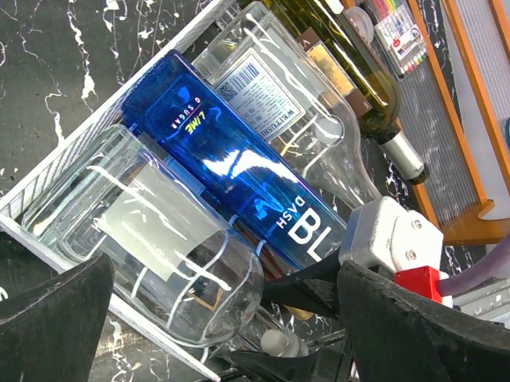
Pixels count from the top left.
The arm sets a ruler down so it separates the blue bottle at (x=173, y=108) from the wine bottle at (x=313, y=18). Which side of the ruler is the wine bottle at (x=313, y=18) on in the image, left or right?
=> right
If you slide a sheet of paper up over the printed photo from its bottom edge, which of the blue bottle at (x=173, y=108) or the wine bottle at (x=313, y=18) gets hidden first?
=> the blue bottle
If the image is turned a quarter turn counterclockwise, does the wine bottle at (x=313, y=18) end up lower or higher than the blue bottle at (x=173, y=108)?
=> higher
